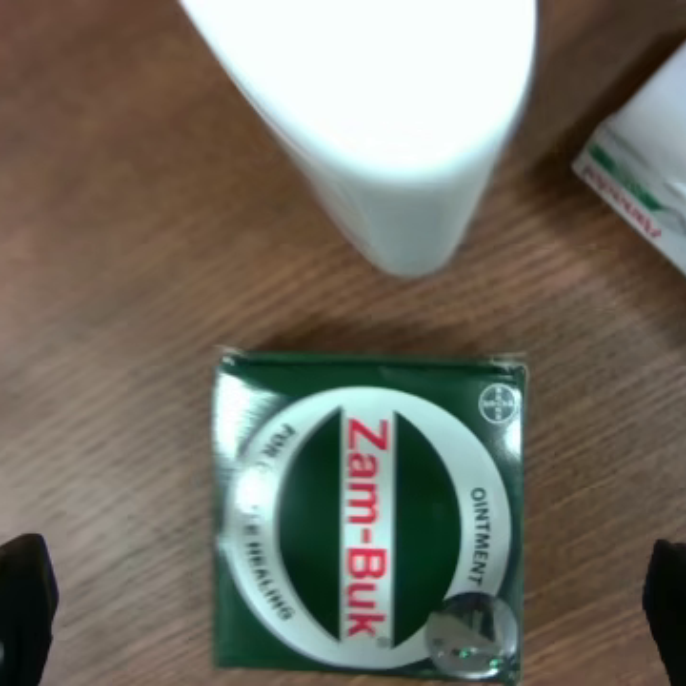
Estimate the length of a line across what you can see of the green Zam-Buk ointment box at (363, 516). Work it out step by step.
True span ≈ 6.0 cm
Edges: (215, 513), (522, 520)
Apparent span = sqrt((522 - 215)^2 + (520 - 513)^2) = 307 px
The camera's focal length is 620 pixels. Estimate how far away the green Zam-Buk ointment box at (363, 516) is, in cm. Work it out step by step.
Depth = focal length * true span / apparent span = 620 * 6.0 / 307 = 12.1 cm
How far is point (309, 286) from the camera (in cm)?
14.9
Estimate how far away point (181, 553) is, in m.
0.150
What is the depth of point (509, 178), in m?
0.145
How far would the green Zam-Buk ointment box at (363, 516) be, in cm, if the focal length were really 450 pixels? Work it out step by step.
Depth = focal length * true span / apparent span = 450 * 6.0 / 307 = 8.8 cm
